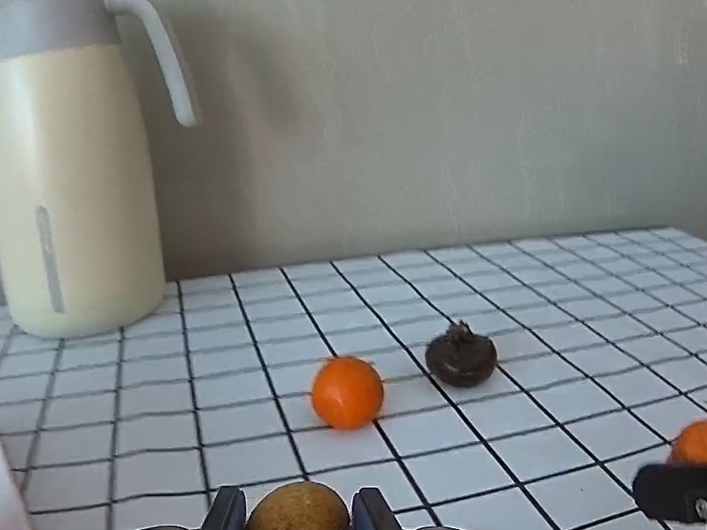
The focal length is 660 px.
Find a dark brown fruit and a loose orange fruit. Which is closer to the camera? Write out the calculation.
Dark brown fruit: pixel (461, 357), depth ≈ 38.4 cm
Loose orange fruit: pixel (347, 392), depth ≈ 34.4 cm
Comparison: 34.4 < 38.4
Answer: loose orange fruit
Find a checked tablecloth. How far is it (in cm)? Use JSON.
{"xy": [609, 337], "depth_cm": 44.2}
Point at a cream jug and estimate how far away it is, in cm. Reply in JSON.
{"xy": [73, 161], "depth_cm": 44.4}
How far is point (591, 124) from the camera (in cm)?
66.6
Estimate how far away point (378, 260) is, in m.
0.62
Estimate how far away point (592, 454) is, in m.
0.32
